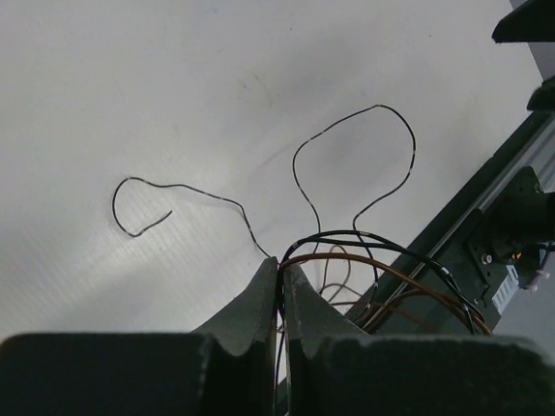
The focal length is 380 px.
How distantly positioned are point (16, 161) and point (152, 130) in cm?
9.2

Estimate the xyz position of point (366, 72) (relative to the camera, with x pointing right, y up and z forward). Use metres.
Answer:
(0.098, 0.148, 0.417)

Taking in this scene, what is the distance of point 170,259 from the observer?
0.290 metres

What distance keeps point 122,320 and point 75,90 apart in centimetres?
16.7

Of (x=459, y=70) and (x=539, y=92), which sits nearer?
(x=539, y=92)

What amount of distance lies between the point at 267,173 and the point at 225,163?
4.0 centimetres

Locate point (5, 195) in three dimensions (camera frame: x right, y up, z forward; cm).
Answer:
(-17.5, 0.8, 24.5)

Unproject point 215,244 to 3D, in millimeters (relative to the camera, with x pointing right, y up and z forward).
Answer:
(-51, -30, 309)

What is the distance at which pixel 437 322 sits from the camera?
0.419 metres

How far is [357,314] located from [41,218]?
0.282m

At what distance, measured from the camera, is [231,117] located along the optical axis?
330mm

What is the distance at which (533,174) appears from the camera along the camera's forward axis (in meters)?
0.546

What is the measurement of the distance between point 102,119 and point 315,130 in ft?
0.623

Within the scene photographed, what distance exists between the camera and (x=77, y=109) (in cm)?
27.2

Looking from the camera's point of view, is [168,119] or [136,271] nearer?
[136,271]

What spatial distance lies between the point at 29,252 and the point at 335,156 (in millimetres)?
269

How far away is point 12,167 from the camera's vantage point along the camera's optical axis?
249 millimetres

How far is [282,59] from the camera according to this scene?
364 millimetres

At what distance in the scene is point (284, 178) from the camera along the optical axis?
0.349m

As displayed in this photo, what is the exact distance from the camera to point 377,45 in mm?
429

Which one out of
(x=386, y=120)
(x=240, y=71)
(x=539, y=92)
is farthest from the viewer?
(x=386, y=120)

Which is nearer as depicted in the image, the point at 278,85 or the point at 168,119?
the point at 168,119

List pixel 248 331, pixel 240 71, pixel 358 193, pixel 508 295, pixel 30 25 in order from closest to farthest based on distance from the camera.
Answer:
pixel 248 331, pixel 30 25, pixel 240 71, pixel 358 193, pixel 508 295
